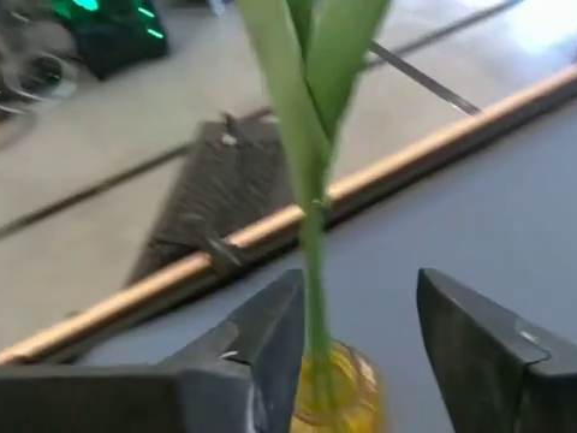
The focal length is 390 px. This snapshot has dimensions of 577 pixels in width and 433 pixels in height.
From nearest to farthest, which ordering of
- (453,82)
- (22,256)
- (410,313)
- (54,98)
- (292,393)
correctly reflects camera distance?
(292,393) → (410,313) → (22,256) → (453,82) → (54,98)

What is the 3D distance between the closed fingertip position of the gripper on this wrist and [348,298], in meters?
0.205

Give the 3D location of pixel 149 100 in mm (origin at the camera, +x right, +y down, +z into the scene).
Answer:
(-753, -636, 2212)

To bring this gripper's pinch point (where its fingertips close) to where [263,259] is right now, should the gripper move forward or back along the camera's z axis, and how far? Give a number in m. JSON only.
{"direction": "forward", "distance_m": 0.227}

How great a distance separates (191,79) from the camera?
2.275 meters

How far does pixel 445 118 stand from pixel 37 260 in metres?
1.808

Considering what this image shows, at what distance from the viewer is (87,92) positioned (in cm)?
236.4

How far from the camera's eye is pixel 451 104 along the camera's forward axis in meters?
1.793

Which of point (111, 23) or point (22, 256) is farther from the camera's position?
point (111, 23)

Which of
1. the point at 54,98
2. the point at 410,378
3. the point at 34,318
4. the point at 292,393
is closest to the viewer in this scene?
the point at 292,393

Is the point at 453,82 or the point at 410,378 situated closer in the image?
the point at 410,378

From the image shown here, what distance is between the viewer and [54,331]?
31.4cm

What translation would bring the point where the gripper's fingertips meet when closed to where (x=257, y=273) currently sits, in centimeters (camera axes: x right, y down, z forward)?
(-4.6, 2.8, 22.6)

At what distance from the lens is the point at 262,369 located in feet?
0.205

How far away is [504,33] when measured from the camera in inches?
83.39

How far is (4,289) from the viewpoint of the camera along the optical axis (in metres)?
1.534

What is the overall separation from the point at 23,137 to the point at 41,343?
7.444 ft

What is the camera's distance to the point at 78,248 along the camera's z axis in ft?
5.262

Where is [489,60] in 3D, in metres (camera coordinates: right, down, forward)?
(1.067, -0.826, 1.965)

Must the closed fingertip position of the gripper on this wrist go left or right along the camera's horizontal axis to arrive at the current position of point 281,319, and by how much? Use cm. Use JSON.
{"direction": "left", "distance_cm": 2.2}

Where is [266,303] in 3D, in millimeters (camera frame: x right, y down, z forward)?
(-4, 18, 82)

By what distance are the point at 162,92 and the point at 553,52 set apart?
6.994 feet

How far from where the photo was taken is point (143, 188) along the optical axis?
1.766 metres

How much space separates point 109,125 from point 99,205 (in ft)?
1.897

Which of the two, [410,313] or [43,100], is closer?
[410,313]

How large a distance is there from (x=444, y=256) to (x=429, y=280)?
244 mm

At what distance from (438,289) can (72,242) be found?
178.4 centimetres
